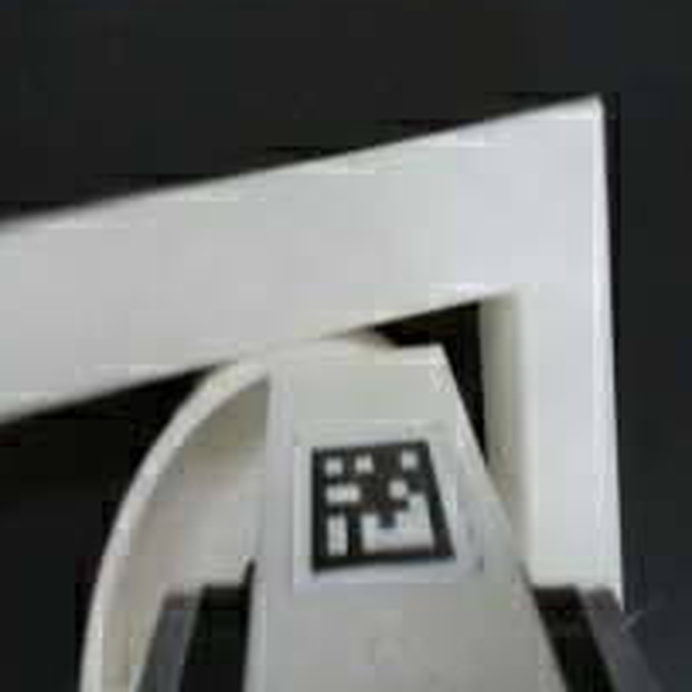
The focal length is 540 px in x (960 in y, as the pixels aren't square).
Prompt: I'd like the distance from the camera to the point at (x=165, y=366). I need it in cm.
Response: 11.1 cm

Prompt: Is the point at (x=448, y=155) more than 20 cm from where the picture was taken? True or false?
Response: False

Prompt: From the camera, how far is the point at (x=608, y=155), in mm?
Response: 141 mm

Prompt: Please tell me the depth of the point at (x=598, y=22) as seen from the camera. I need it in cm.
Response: 13.8 cm

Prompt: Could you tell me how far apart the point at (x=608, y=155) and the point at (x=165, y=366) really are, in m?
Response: 0.115 m

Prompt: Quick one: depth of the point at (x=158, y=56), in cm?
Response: 13.3 cm

